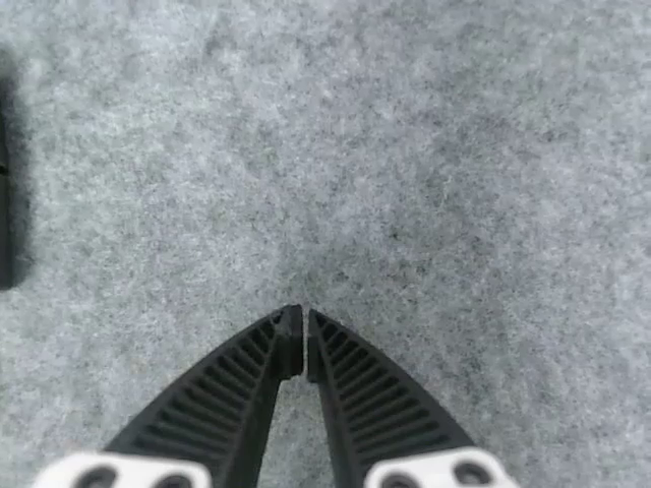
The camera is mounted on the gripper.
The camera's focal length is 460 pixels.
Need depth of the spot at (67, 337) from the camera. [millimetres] 138 mm
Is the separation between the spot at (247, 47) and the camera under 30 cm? yes
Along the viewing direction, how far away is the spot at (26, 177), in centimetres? 14.3 cm
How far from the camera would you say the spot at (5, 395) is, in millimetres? 136 mm
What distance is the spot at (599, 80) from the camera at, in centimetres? 14.4 cm
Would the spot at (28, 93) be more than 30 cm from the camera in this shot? no
